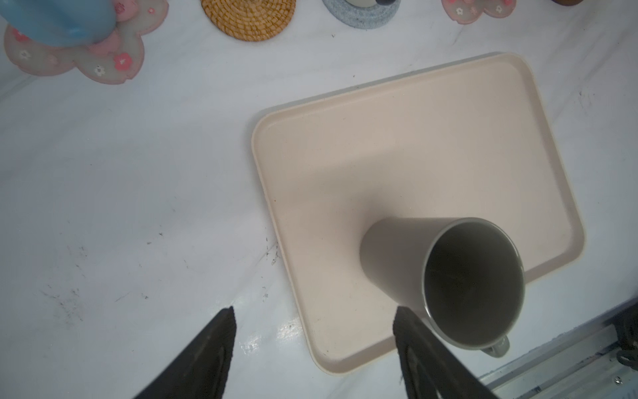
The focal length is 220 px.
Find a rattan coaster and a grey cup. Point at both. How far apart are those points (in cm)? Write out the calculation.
Rattan coaster: at (249, 20), depth ≈ 25.3 cm
Grey cup: at (455, 268), depth ≈ 20.7 cm
Offset across the image ≈ 32.1 cm
Depth offset = 25.3 - 20.7 = 4.6 cm
Distance = sqrt(offset across the image^2 + depth offset^2) = sqrt(32.1^2 + 4.6^2) = 32.4 cm
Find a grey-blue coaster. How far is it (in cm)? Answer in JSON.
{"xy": [373, 17], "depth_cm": 27.8}
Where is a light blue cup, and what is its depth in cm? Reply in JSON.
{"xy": [58, 22], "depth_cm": 18.9}
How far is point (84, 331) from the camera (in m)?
0.209
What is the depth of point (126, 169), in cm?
22.6
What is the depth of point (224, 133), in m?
0.243
